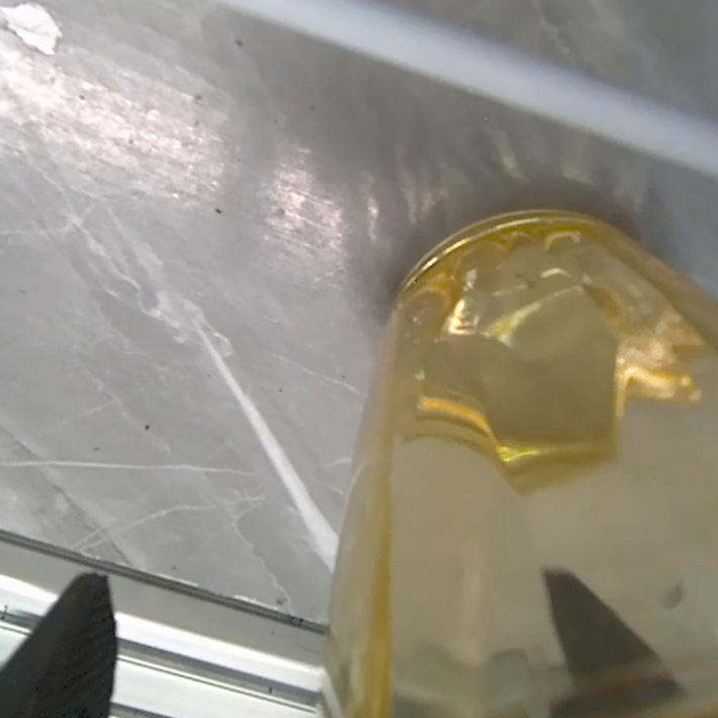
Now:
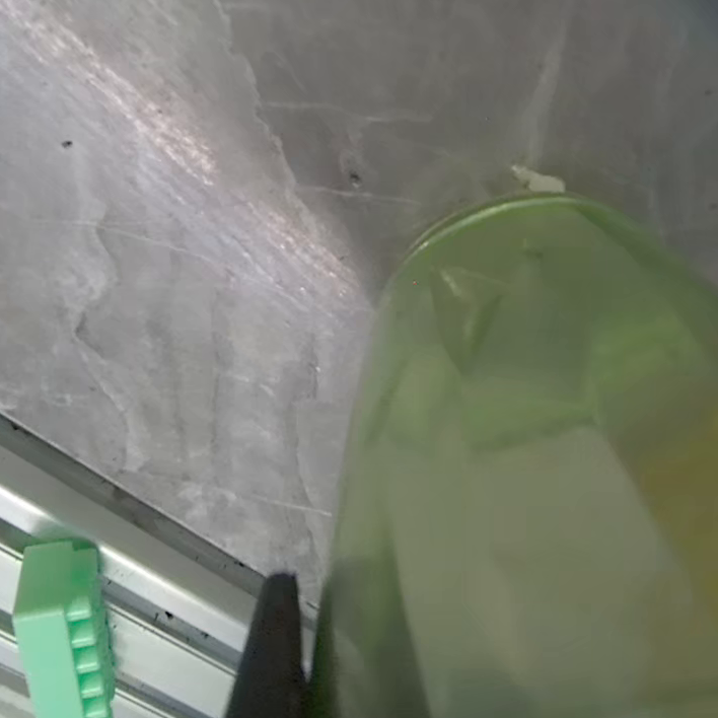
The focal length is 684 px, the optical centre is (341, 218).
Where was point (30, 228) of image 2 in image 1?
out of view
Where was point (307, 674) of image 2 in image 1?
on the gripper
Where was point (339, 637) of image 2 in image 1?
on the gripper
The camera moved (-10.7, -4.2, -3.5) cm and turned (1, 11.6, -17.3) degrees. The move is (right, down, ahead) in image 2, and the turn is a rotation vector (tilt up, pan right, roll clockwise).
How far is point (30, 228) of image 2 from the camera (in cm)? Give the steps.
Match in image 1: out of view, so can't triangulate
Depth by eye ≈ 14.1 cm
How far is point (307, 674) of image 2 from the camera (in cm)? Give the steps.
Match in image 1: it moves with the camera, so can't triangulate
Depth by eye ≈ 7.3 cm
